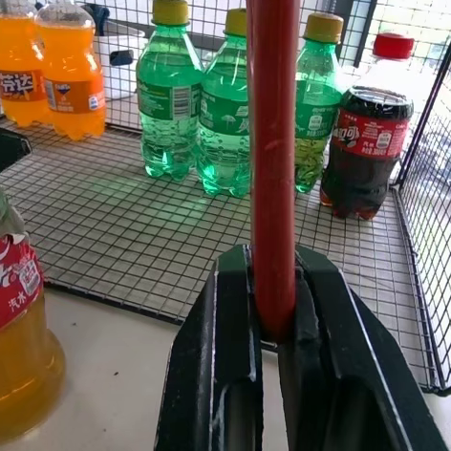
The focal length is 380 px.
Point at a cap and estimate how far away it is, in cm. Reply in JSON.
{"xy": [323, 28], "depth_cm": 30.6}
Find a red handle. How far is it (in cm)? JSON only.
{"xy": [272, 10], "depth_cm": 6.0}
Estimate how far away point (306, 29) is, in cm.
31.4
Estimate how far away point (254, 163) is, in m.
0.066
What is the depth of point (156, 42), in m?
0.323
